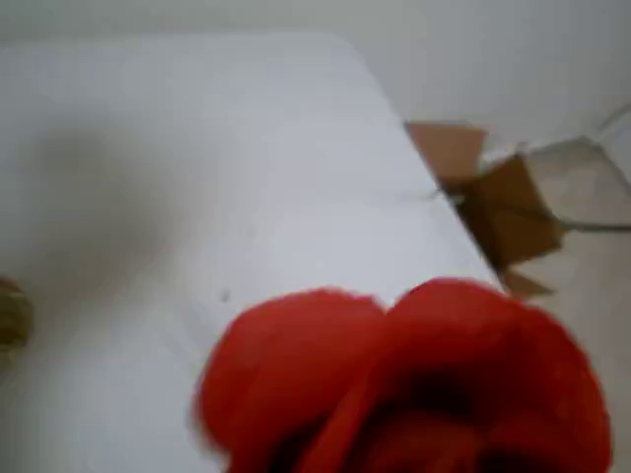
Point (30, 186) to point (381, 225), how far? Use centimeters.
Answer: About 36.3 centimeters.
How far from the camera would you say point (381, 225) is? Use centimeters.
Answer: About 40.4 centimeters.
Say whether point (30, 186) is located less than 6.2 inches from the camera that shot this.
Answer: No.
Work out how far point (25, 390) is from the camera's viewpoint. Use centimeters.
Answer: About 24.9 centimeters.
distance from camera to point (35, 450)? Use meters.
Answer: About 0.232 meters.
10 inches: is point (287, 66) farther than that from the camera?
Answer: Yes.
